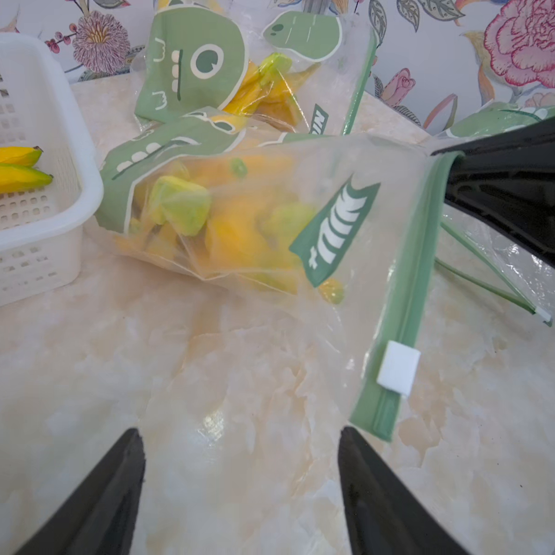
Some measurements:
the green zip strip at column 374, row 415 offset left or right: right 4 centimeters
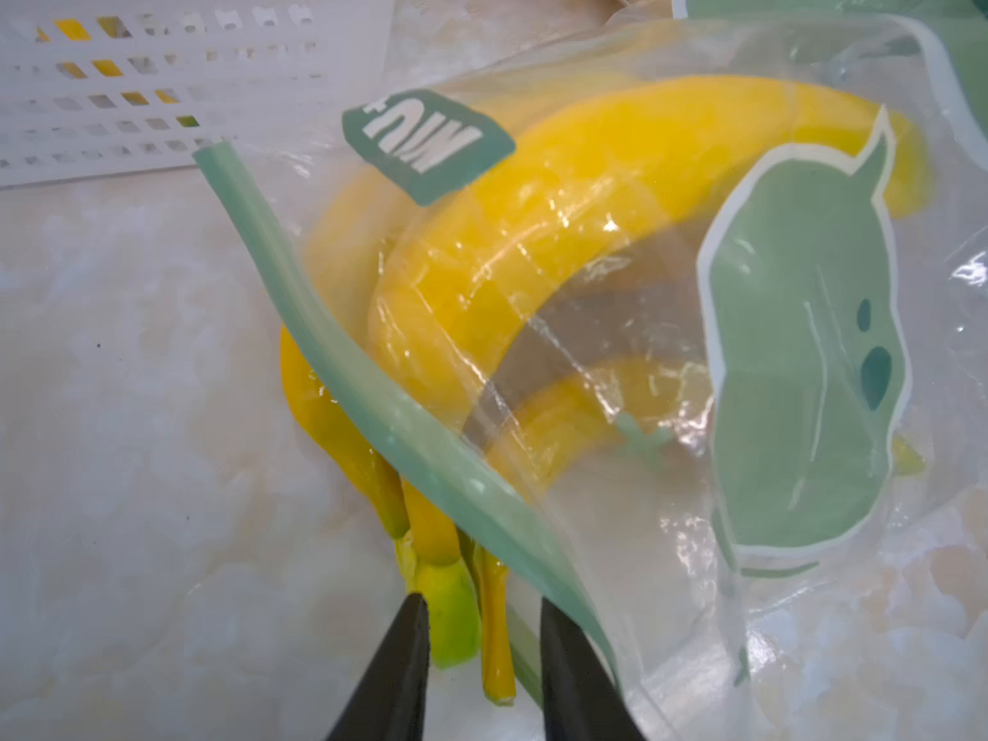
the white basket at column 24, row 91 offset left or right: left 16 centimeters
